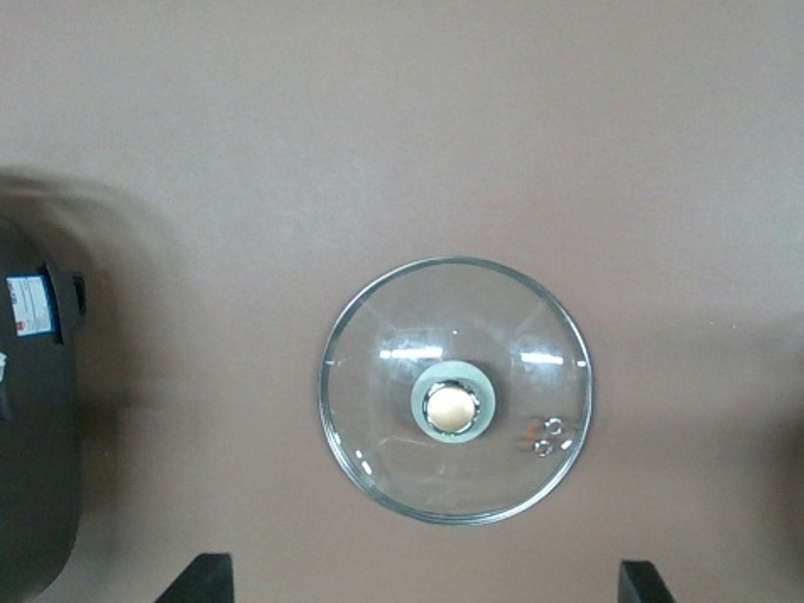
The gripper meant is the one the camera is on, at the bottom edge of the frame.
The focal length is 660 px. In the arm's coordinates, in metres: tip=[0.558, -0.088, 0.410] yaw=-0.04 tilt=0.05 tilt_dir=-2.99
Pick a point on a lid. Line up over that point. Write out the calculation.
Lid: pixel (453, 389)
Spot straight below the gripper: (478, 379)
Offset right in the image ~ -0.019 m
Offset up in the image ~ -0.006 m
Image right, in the arm's axes = (cos(yaw), sin(yaw)) = (cos(-0.04), sin(-0.04)) = (0.999, -0.040)
Image up, in the arm's axes = (-sin(yaw), cos(yaw)) = (0.040, 0.999)
Move = offset right * image right + offset up * image up = -0.019 * (0.999, -0.040) + (-0.006) * (0.040, 0.999) = (-0.019, -0.005) m
New position = tip + move = (0.558, -0.088) + (-0.019, -0.005) = (0.539, -0.093) m
Distance to move = sqrt((-0.019)**2 + (-0.005)**2) = 0.01965 m
Lined up before the move (within 0.02 m)? 0.01965 < 0.02, so yes
